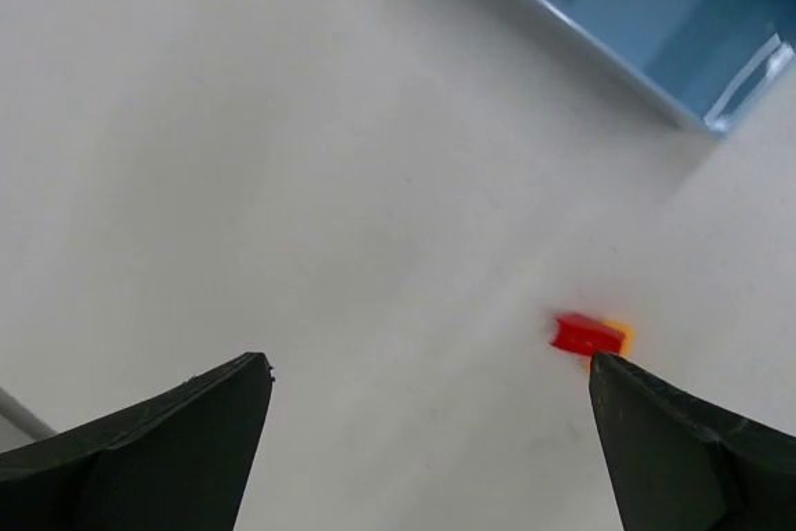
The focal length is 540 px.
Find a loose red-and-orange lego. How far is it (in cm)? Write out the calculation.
Pixel: (590, 335)
Opposite edges: (556, 335), (630, 352)
Size in the image = sqrt((630 - 556)^2 + (352 - 335)^2) = 76 px
True size ≈ 4.1 cm
Depth = focal length * true size / size in the image = 540 * 4.1 / 76 = 29.1 cm
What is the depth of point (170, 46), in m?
0.300
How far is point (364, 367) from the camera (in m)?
0.335
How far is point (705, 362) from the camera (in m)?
0.285
